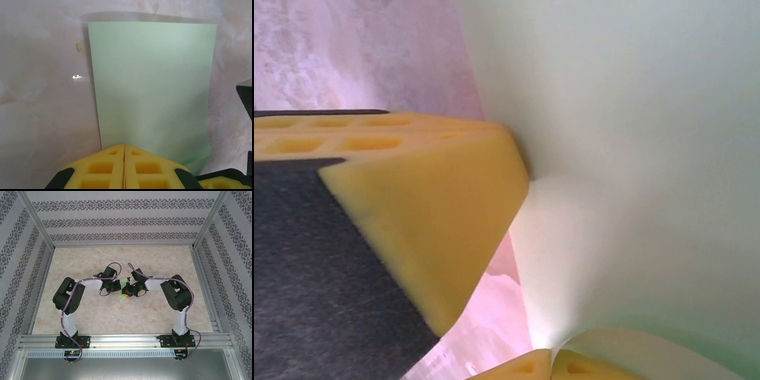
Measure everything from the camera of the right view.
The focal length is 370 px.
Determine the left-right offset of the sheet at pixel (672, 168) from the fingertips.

Right by 0.7 inches.

